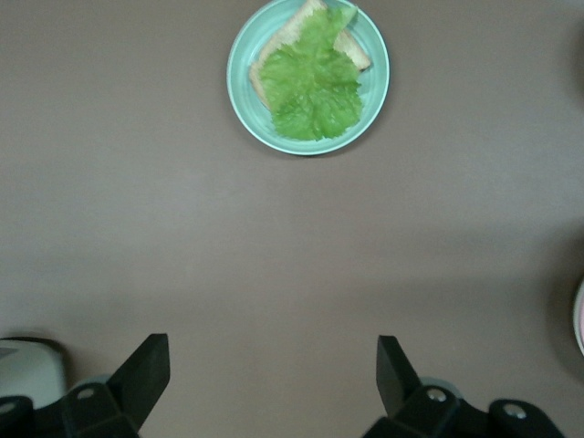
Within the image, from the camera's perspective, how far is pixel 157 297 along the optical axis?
48.1 centimetres

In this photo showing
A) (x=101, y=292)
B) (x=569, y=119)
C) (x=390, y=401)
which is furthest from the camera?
(x=101, y=292)

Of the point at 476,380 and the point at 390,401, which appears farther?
the point at 476,380

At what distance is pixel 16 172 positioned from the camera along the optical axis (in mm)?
490

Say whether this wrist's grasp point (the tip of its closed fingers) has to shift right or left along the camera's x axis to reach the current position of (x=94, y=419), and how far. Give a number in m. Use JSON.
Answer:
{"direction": "left", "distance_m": 0.044}

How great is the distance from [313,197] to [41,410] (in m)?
0.373

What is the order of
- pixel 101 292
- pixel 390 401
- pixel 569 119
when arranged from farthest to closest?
1. pixel 101 292
2. pixel 569 119
3. pixel 390 401

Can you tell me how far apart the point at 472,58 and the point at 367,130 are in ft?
0.502

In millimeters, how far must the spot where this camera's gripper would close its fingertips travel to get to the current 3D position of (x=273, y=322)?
312

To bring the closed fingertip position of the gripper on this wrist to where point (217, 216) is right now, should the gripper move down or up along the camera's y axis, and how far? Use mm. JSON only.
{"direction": "up", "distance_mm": 70}

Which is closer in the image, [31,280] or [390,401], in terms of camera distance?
[390,401]

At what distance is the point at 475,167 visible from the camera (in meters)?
0.436

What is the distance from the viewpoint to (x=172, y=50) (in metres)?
0.461

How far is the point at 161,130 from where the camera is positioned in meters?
0.468

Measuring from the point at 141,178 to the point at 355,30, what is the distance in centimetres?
33.2

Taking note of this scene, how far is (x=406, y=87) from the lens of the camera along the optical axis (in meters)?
0.438

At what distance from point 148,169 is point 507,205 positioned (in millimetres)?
465

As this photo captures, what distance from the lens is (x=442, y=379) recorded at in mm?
453

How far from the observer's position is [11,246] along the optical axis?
49.7 centimetres

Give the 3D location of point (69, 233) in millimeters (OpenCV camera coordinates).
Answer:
(-313, 14, 488)

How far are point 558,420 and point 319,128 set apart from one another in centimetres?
47.4

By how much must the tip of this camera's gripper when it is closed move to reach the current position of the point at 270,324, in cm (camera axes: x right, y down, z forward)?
(-2.2, 7.2, 30.4)

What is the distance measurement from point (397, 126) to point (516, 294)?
258 mm

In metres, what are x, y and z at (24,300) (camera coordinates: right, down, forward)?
(-0.386, 0.111, 0.499)

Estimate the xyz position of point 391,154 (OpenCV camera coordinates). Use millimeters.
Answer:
(122, -86, 444)

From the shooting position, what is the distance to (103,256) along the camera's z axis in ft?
1.592

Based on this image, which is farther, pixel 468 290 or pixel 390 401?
pixel 468 290
